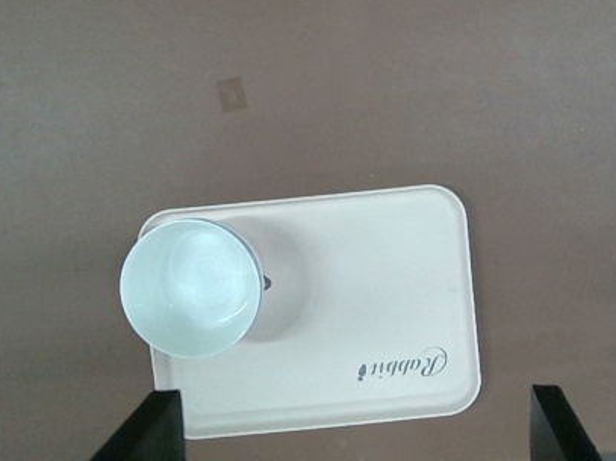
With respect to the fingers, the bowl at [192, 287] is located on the left.
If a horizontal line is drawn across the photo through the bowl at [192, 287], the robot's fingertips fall below it.
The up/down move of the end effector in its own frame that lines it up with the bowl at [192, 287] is 7.3 centimeters down.
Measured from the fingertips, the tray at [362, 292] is 39.6 centimeters away.
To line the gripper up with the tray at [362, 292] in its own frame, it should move 2.3 centimeters left and 8.1 centimeters down.
